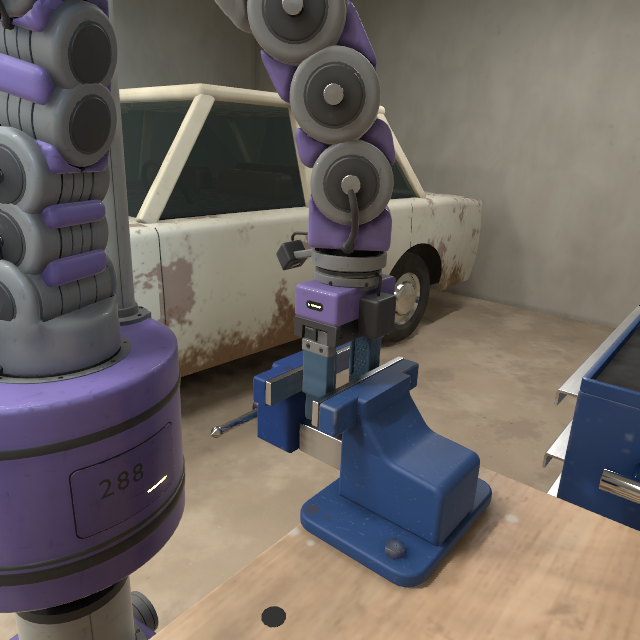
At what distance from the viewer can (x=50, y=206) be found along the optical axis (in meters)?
0.561

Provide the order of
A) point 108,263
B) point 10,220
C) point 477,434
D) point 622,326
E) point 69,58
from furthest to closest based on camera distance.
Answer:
point 477,434, point 622,326, point 108,263, point 10,220, point 69,58

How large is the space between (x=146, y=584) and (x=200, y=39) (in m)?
4.886

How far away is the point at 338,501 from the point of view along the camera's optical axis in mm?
508

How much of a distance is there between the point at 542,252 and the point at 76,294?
4077 mm

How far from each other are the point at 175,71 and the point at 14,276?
4.951 m

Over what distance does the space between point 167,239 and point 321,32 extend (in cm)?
167.7

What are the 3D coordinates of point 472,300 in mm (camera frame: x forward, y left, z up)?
(4507, -1289, 165)

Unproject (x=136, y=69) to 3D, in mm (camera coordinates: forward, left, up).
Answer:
(4582, 1577, 2153)

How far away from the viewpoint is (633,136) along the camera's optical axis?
3593 millimetres

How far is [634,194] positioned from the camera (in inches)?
144.23

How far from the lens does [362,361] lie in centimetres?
55.2

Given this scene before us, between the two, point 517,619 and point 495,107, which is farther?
point 495,107

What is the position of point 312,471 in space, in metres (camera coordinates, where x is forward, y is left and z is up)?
(2.081, 0.029, -0.591)

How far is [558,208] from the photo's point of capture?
3993mm

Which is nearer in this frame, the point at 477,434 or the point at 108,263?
the point at 108,263

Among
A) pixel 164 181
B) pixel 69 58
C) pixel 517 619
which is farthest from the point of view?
pixel 164 181

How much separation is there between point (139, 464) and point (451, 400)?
2.264 meters

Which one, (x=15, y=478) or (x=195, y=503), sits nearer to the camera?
(x=15, y=478)

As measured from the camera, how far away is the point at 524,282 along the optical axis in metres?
4.278

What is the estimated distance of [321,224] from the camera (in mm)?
458

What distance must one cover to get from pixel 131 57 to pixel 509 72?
3.088 metres

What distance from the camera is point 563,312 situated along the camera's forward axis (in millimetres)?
4137
